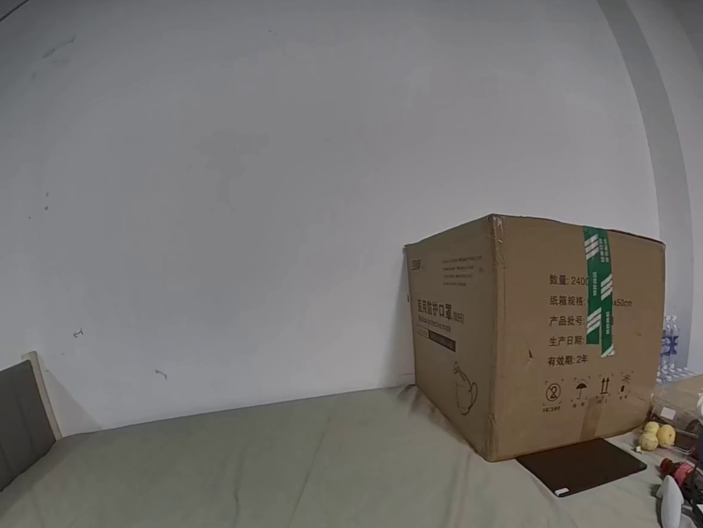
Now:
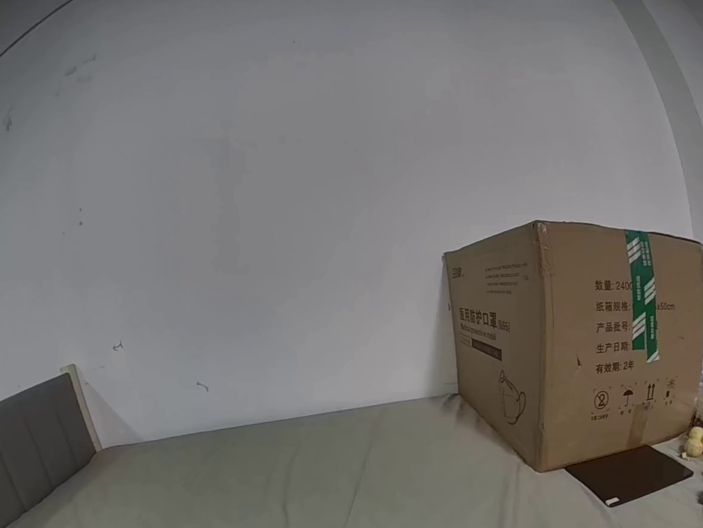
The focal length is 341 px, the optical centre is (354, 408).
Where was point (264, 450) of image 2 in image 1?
[220, 439]
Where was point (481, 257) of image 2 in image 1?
[438, 249]
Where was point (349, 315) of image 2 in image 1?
[307, 304]
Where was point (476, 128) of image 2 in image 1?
[444, 123]
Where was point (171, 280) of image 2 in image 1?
[132, 267]
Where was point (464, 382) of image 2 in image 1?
[420, 373]
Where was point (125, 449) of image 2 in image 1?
[84, 438]
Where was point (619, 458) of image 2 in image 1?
[571, 450]
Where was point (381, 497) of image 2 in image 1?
[331, 485]
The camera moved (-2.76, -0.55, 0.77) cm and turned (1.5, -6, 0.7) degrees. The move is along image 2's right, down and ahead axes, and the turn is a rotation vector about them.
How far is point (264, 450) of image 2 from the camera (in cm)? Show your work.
In image 1: (220, 439)
Lens distortion: small
With the camera's turn undone = (220, 439) rotated by (-1.5, 6, -0.7) degrees = (260, 448)
Disparity in x = 260 − 264 = -4 px, too small to triangulate
Depth ≈ 96.0 cm
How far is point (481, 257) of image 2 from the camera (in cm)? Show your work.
In image 1: (438, 249)
Lens distortion: too large to triangulate
Depth ≈ 77.5 cm
